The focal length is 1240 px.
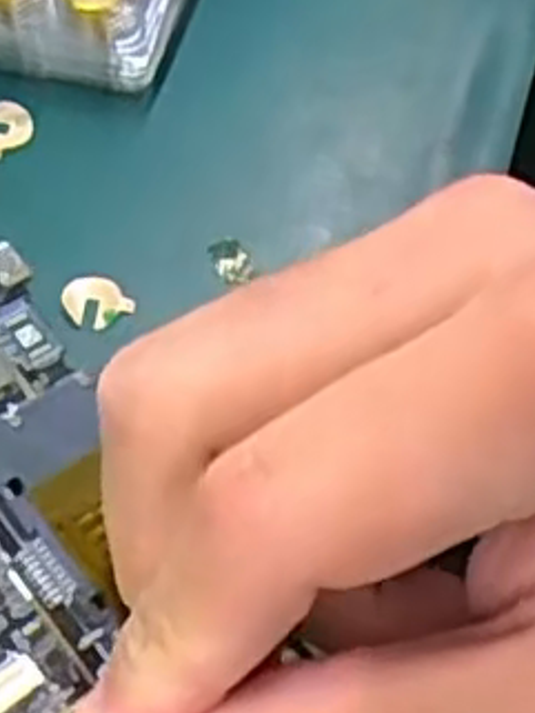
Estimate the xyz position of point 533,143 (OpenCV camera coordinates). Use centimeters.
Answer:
(12.7, -10.3, 60.6)

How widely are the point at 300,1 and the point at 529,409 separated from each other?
0.968ft

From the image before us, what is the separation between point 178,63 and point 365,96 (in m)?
0.06

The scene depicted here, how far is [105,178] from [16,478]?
0.19 metres

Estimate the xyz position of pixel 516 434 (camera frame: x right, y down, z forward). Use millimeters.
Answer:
(29, 9, 151)

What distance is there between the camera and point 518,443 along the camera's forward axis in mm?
151

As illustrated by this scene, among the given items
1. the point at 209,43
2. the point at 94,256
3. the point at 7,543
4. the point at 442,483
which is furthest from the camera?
the point at 209,43

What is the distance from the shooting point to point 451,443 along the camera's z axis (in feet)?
0.50

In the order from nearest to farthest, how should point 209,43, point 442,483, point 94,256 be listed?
point 442,483, point 94,256, point 209,43

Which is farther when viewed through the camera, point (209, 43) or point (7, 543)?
point (209, 43)

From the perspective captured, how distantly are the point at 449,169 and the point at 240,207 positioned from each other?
6.6cm

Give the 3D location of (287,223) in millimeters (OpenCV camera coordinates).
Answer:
(6, -39, 368)

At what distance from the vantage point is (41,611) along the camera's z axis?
190mm

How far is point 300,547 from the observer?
155 millimetres

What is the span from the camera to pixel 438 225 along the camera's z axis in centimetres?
17.0

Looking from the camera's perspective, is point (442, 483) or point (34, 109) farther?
point (34, 109)

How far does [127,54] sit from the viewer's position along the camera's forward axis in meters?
0.38

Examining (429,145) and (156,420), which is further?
(429,145)

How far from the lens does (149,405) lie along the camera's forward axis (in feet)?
0.55

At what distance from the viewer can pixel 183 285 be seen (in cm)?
35.9

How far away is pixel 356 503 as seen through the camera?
0.502 feet

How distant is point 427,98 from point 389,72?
0.057ft
